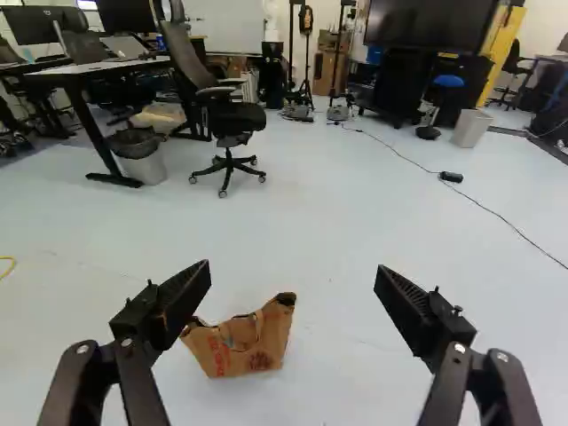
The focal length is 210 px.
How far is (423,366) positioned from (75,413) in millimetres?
1140

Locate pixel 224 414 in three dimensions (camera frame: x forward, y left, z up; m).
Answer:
(0.749, 0.248, -0.694)

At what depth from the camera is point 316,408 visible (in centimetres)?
76.3

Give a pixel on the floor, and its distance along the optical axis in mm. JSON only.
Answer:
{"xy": [328, 231], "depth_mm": 1482}

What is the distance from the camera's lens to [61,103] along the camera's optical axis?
3434 mm

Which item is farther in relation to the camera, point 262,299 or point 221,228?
point 221,228

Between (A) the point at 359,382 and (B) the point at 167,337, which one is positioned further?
(A) the point at 359,382

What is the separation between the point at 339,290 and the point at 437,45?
3.17m

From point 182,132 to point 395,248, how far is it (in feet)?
10.46

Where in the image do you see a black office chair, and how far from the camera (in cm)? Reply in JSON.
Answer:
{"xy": [235, 120], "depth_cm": 144.9}

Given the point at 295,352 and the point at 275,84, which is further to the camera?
the point at 275,84

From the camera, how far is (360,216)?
1.61m

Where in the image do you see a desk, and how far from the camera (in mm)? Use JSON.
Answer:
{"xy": [102, 67], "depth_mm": 1125}

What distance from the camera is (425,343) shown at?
0.12 m

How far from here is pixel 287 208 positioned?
1676 millimetres

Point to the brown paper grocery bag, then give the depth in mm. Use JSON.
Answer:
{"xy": [244, 349], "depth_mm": 754}

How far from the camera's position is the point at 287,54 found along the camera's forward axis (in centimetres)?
406.5

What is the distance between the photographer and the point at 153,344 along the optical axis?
11.2 cm

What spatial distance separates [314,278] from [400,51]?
11.281 feet

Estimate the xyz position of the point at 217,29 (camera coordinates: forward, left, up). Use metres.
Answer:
(3.669, 1.329, 3.428)

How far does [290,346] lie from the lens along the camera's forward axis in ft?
3.02
